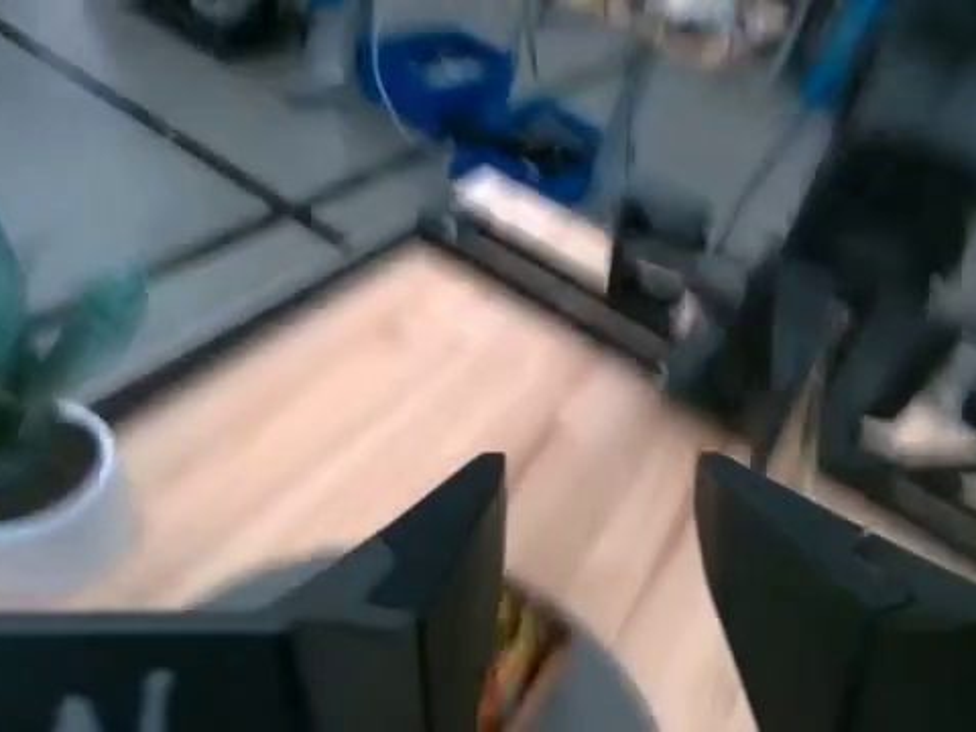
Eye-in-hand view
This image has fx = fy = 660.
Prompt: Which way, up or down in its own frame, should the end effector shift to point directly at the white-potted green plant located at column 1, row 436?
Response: down

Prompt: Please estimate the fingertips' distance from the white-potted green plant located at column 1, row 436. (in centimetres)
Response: 34.1cm

